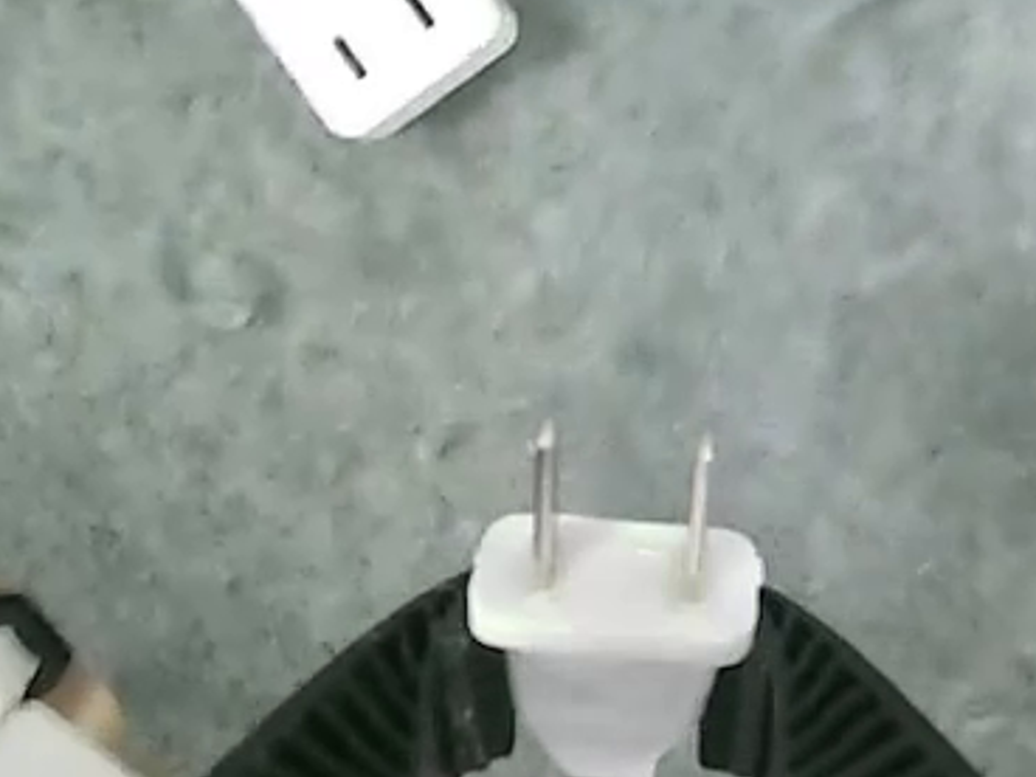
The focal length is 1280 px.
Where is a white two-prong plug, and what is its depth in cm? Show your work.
Position in the image: (615, 584)
Edge pixels: (475, 571), (705, 695)
Apparent size = sqrt((705 - 475)^2 + (695 - 571)^2) = 261 px
Real size ≈ 2.6 cm
Distance from the camera = focal length * real size / apparent size = 1280 * 2.6 / 261 = 12.8 cm
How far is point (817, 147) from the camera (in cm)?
20.4
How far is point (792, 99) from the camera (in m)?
0.201
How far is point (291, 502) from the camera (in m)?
0.229
